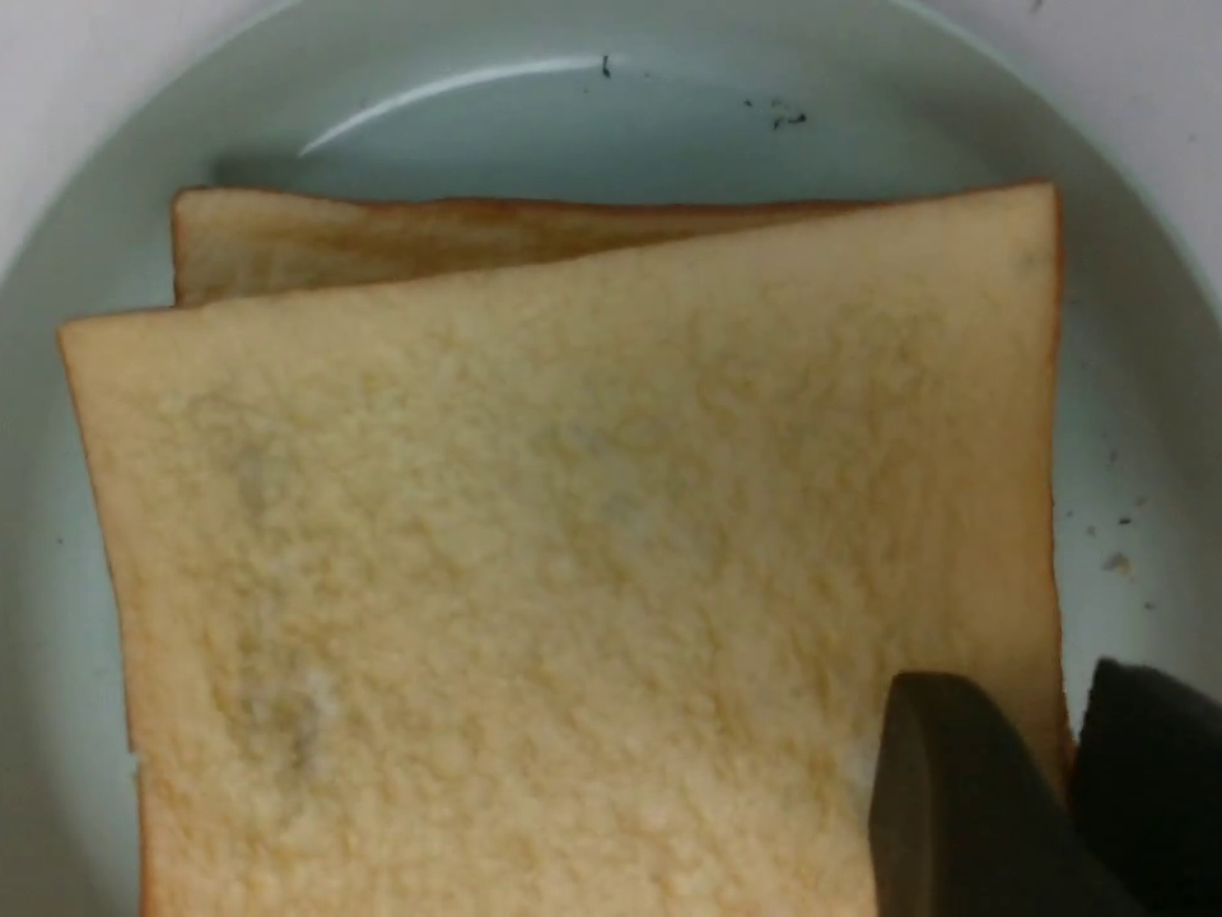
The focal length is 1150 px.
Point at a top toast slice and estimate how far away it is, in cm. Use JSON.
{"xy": [574, 573], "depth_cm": 13.5}
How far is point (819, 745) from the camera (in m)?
0.130
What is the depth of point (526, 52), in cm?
17.1
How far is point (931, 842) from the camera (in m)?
0.092
